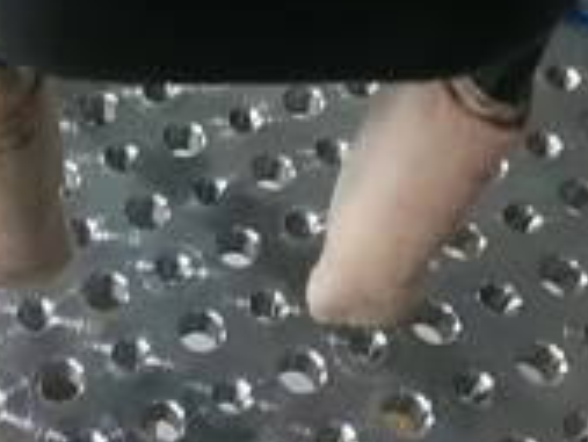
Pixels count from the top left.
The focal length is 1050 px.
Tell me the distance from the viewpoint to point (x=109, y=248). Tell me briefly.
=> That's 207 millimeters.
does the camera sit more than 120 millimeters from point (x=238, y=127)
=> Yes.
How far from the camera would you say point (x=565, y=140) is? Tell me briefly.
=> Roughly 236 millimeters from the viewpoint.
